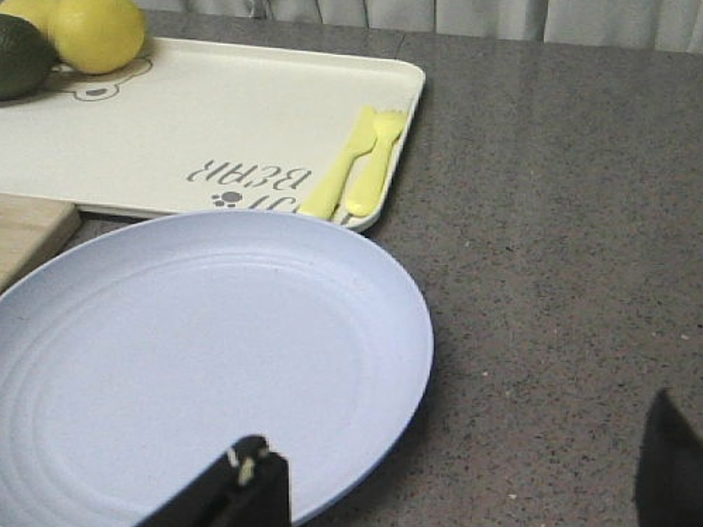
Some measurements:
The gripper needs to line up with the wooden cutting board located at column 34, row 224; what side-to-side move does that take?
Answer:
left by 10 inches
On which side, left or right, of the fingers is the plate located at column 182, row 334?
Answer:
left
Along the approach vector, what's the offset from the TCP to the plate located at column 182, row 334?
Answer:
10 inches
